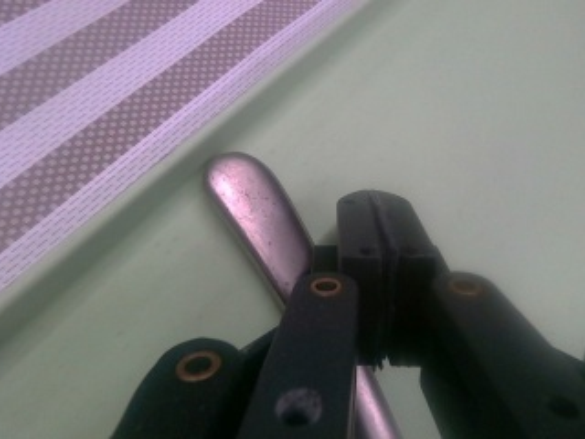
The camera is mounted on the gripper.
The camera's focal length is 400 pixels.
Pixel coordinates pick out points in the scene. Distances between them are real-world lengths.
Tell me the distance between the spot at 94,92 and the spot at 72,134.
1.3 cm
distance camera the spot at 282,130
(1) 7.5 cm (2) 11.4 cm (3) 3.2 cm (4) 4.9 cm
2
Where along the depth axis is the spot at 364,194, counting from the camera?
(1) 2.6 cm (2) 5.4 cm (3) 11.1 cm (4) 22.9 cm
3
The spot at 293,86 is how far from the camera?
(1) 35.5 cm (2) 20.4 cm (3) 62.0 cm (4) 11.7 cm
4
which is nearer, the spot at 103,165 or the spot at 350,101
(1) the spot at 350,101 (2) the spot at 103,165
2
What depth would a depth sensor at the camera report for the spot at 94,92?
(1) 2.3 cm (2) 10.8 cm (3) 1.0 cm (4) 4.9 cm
2
